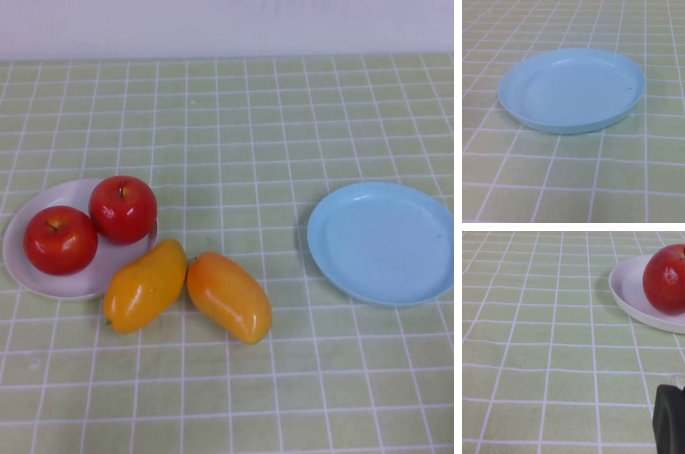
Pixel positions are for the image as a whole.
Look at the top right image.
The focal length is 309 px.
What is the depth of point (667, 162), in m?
0.326
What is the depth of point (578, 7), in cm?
69.9
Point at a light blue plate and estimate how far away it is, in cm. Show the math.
Position in the image: (523, 110)
Edges: (498, 91), (643, 91)
Span in pixels = 643 − 498 = 145 px
Actual span ≈ 18.8 cm
Distance = focal length × actual span ÷ span in pixels = 309 × 18.8 ÷ 145 = 40.1 cm
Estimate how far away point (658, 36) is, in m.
0.573
